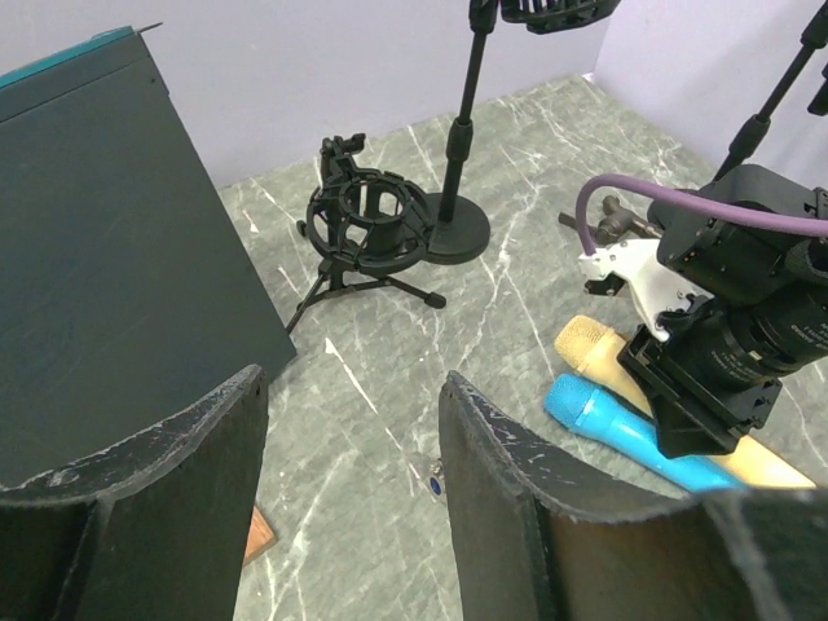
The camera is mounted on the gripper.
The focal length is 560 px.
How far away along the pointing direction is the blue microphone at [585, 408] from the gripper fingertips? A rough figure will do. 6 inches
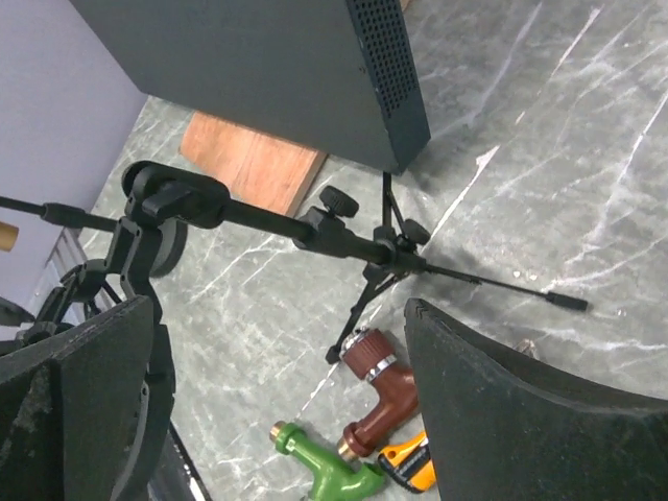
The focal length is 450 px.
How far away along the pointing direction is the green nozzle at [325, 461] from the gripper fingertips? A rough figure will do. 1 inch
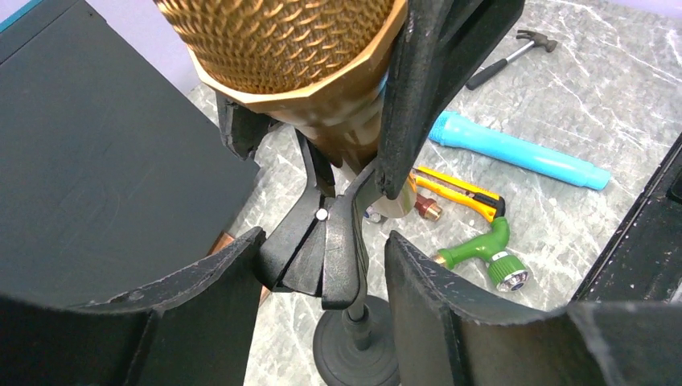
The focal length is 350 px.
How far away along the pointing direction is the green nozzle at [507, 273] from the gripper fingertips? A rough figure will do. 4 inches
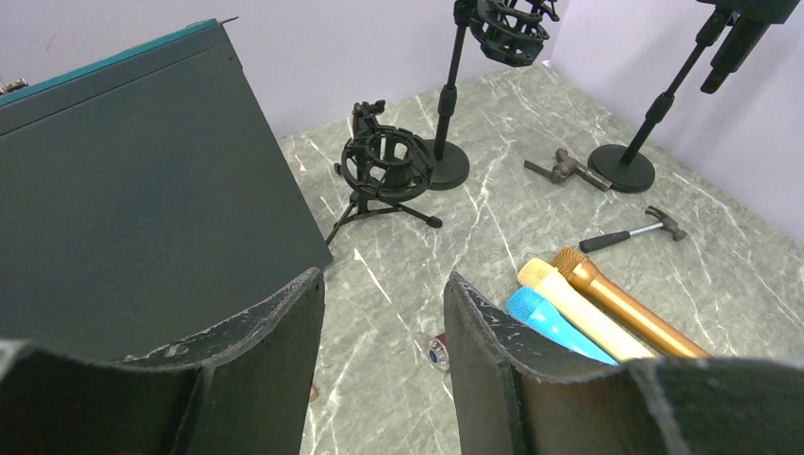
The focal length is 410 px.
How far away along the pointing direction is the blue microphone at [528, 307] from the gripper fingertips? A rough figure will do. 6 inches
